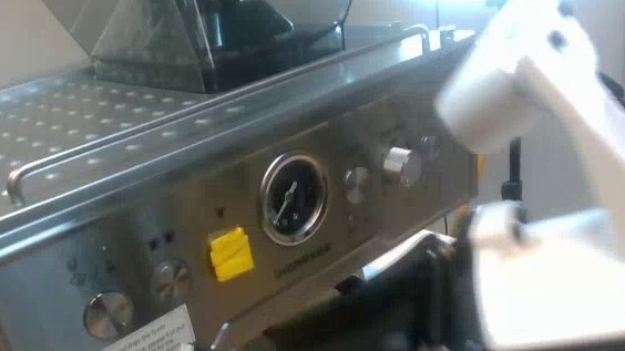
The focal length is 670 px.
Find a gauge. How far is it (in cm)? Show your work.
Pixel: (295, 188)
Edge pixels: (293, 154), (293, 244)
Span in the image = 244 - 154 = 90 px
True span ~ 4.3 cm
Depth = focal length * true span / span in the image = 670 * 4.3 / 90 = 32.0 cm
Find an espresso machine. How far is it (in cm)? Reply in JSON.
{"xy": [152, 204], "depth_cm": 26.5}
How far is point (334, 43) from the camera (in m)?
0.393
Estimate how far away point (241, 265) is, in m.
0.304
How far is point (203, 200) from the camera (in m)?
0.282
